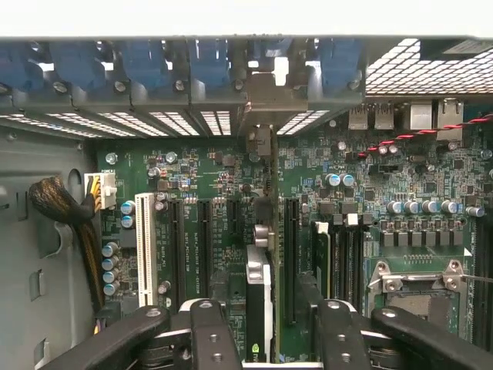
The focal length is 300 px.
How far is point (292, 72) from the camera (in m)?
0.105
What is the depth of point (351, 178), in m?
0.212
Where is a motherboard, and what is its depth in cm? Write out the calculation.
Location: (360, 217)
Endpoints: (101, 252), (474, 229)
Span in the image = √((474 − 101)² + (252 − 229)²) = 374 px
True span ≈ 27.2 cm
Distance = focal length × true span / span in the image = 300 × 27.2 / 374 = 21.8 cm
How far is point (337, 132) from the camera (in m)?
0.215
